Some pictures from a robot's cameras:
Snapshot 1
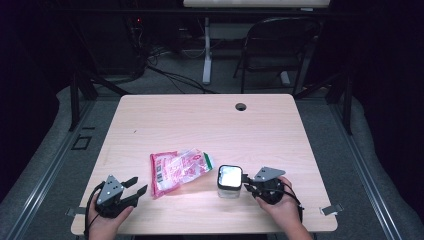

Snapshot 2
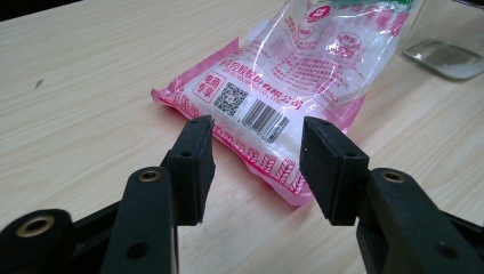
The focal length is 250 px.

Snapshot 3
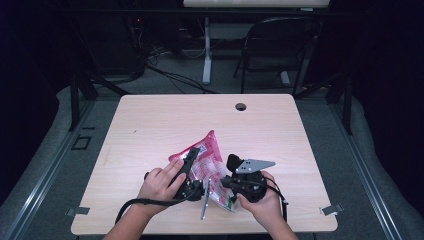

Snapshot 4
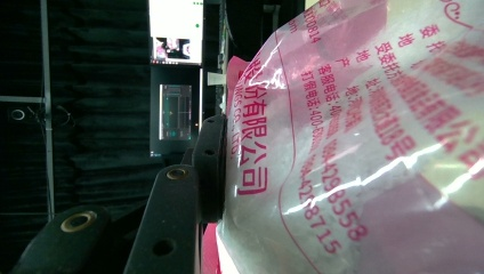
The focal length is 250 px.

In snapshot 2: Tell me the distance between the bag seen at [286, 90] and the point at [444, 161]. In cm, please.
Best guess: 13.0 centimetres.
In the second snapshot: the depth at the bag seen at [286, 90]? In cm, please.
18.6 centimetres, roughly.
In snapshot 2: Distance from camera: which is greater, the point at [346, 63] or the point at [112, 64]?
The point at [112, 64], by depth.
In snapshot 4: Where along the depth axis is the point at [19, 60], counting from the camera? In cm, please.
209.9 centimetres from the camera.
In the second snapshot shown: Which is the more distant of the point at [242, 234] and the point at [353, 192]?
My answer is the point at [242, 234].
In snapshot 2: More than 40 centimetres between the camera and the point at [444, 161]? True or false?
False.
